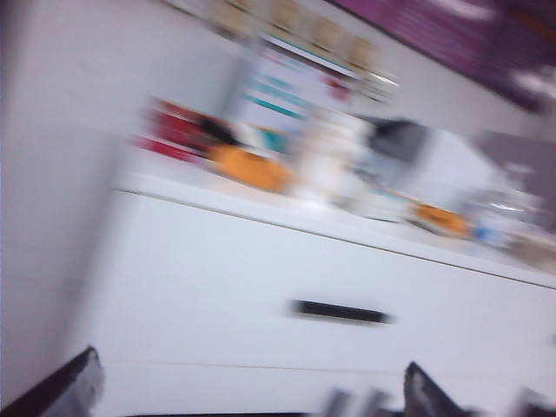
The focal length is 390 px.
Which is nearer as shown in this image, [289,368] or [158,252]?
[158,252]

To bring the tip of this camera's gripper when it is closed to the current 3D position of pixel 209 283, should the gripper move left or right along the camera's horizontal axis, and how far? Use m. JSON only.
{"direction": "left", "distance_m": 0.075}

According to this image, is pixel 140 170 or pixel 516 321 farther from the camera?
pixel 516 321

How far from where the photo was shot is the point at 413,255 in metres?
0.541

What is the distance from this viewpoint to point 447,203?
80.8cm

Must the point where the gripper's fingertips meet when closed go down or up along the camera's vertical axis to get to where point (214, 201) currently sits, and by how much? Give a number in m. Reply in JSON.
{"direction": "up", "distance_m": 0.047}

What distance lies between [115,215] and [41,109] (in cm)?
60.2

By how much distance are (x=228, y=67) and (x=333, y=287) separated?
62.4cm

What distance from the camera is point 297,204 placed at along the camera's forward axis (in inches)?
19.52

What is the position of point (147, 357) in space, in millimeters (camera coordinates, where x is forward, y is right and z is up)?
(441, -154, -165)

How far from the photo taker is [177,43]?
0.876 m

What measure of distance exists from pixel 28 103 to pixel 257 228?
67.3 centimetres

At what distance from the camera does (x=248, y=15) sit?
0.918 m

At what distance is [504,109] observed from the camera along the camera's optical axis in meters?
1.323

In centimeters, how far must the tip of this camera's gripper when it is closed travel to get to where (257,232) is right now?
34.8

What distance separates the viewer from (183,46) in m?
0.880

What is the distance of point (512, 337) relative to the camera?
0.692m

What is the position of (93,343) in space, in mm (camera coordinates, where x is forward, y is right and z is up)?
(413, -200, -140)

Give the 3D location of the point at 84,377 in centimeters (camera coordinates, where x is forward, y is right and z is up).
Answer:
(9.0, -4.5, -3.8)

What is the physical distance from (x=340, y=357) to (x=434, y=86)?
943mm

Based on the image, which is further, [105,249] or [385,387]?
[385,387]

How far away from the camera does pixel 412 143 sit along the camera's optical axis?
0.795 metres

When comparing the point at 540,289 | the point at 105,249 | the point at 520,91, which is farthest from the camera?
the point at 520,91

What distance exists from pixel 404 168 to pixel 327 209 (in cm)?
32.7

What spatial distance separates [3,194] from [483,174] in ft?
3.311

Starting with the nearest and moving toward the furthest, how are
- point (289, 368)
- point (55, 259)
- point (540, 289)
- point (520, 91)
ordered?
point (289, 368) < point (540, 289) < point (55, 259) < point (520, 91)

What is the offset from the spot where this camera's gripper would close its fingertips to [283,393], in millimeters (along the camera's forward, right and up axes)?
(441, 7, -210)
